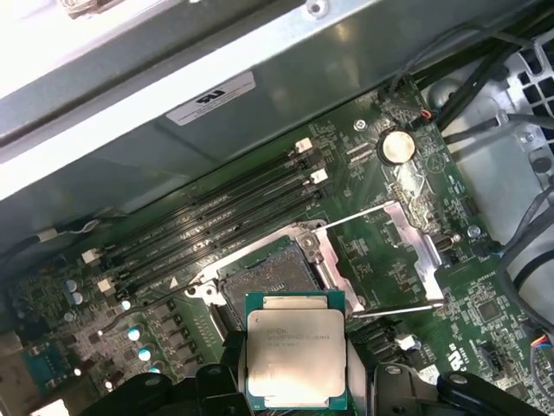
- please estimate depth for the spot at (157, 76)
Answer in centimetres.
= 7.4
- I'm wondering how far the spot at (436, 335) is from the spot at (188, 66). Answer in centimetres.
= 22.6
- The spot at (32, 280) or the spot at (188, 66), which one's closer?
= spot at (188, 66)
